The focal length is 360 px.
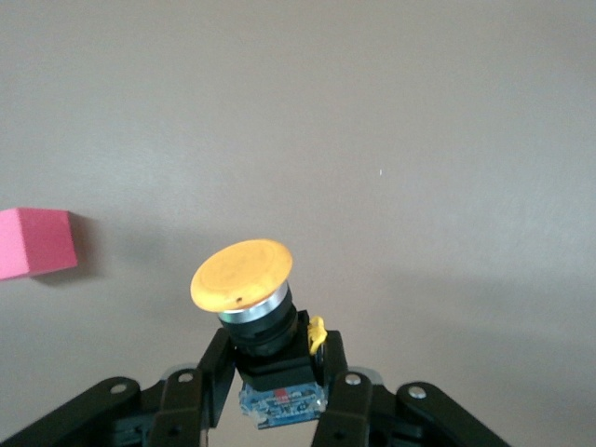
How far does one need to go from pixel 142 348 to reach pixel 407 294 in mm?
265

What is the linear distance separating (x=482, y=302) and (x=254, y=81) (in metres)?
0.29

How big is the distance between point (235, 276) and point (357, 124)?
251 millimetres

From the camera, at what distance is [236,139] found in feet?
1.15

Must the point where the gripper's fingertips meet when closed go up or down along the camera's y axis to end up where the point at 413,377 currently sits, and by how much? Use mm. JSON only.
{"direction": "down", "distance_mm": 75}

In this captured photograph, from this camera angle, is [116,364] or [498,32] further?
[116,364]

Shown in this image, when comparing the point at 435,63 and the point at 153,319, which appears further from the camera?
the point at 153,319

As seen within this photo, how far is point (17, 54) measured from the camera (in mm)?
379

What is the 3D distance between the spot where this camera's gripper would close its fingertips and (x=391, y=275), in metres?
0.19

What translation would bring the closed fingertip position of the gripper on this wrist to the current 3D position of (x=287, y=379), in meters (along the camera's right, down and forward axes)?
(0.005, -0.005, -0.028)

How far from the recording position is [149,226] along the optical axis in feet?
1.18

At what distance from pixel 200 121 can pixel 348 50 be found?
0.16 meters

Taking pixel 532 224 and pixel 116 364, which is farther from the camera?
pixel 116 364

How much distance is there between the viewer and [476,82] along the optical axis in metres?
0.32

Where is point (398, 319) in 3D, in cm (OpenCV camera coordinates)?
(8.9, 8.5, 33.1)

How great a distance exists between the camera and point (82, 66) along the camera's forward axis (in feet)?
1.21

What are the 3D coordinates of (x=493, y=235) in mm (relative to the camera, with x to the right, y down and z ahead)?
(172, 7, 321)

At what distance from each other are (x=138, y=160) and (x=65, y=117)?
0.308 ft

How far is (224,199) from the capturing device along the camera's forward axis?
35.1 cm

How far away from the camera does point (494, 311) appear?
0.32 meters

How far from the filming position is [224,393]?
0.465 feet

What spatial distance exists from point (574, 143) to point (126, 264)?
1.420 feet

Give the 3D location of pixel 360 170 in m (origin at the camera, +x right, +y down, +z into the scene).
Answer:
(0.056, -0.053, 0.336)

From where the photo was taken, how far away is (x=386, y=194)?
1.092 ft

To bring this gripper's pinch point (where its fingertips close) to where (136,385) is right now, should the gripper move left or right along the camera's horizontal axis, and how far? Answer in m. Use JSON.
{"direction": "left", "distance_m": 0.041}
